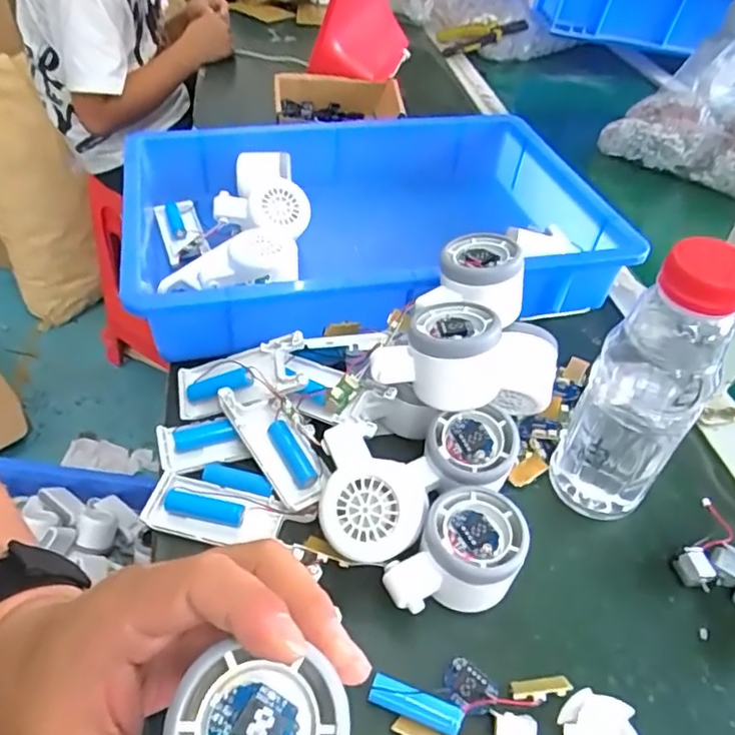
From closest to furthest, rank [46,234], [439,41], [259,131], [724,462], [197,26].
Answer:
1. [724,462]
2. [259,131]
3. [197,26]
4. [439,41]
5. [46,234]

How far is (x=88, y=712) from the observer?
21.6cm

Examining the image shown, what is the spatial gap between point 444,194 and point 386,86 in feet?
0.73

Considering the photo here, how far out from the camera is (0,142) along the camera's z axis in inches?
52.77

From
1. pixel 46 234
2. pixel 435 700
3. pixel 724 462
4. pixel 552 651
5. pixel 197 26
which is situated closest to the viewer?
pixel 435 700

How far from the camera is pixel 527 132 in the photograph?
673 millimetres

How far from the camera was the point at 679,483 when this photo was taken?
0.44 metres

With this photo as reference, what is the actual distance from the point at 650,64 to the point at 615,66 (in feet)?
0.18

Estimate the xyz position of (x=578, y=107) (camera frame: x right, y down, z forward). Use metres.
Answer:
(0.362, -0.446, 1.045)

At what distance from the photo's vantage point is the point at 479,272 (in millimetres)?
416

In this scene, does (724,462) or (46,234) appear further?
(46,234)

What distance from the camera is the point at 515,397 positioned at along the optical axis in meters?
0.44

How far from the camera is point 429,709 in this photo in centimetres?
32.0

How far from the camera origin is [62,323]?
156.1cm

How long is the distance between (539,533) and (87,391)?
1269mm

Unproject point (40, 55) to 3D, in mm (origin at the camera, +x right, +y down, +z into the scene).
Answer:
(-482, -460, 898)

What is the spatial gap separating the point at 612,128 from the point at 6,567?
83.6 cm

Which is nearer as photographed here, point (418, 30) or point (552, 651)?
point (552, 651)

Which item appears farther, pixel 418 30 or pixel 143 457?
pixel 143 457

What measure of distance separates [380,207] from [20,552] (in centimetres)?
53.0

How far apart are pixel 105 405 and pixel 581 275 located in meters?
1.18

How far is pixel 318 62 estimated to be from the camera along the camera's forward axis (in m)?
0.84

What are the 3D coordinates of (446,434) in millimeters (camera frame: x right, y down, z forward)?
(52, 44, 400)
